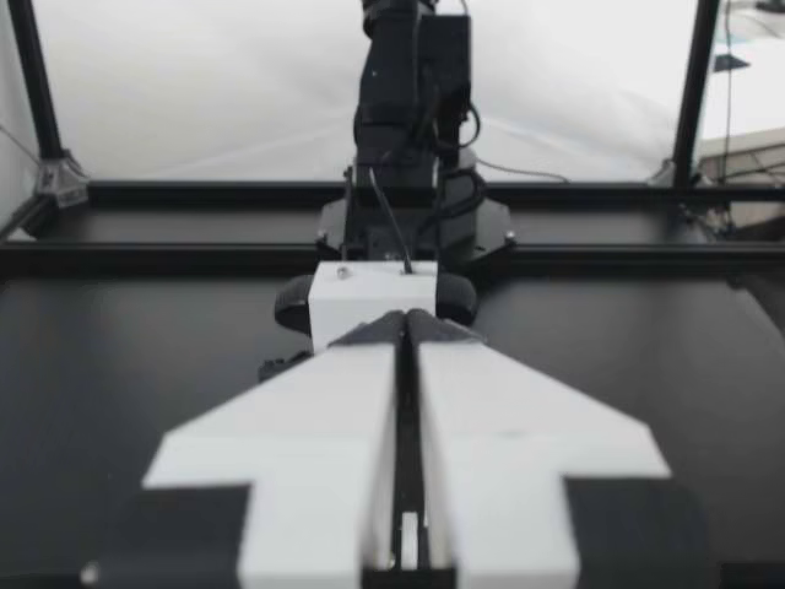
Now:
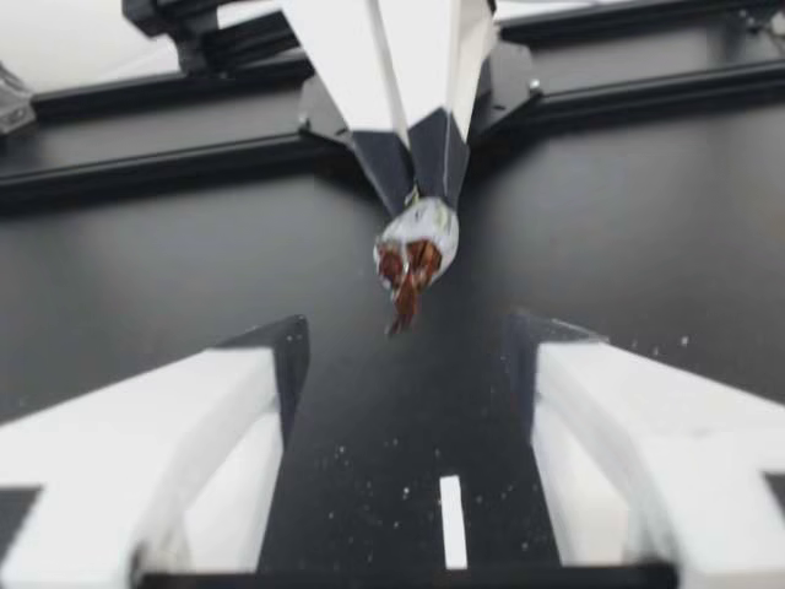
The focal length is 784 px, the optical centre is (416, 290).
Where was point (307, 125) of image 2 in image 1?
[324, 239]
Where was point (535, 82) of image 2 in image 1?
[510, 234]
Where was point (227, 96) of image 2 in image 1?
[255, 207]
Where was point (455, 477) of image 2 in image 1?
[416, 514]
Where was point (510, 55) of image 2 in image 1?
[493, 211]
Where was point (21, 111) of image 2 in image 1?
[77, 192]
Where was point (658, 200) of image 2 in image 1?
[595, 336]
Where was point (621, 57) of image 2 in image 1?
[582, 224]
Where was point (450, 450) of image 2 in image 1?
[414, 495]
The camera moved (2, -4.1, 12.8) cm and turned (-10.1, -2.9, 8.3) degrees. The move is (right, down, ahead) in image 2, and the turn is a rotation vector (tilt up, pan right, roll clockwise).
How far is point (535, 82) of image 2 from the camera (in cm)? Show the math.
Same point in image 1: (510, 234)
Lens distortion: small
Without the rotation = (510, 234) rotated by (10.1, 2.9, -8.3) degrees = (534, 75)
Parallax in y = 75 - 82 = -7 px, too small to triangulate
Depth ≈ 63.7 cm
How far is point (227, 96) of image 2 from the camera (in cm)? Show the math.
Same point in image 1: (255, 207)
Lens distortion: small
Without the rotation = (255, 207) rotated by (10.1, 2.9, -8.3) degrees = (271, 87)
Parallax in x = 271 - 227 = 44 px
Pixels from centre = 271 - 416 = -145 px
Depth = (focal length * move right - pixels from centre * move ahead) / parallax = (784 * 2 - (-145) * 12.8) / 44 = (1568 - (-1856)) / 44 = 3424 / 44 = 77.8 cm
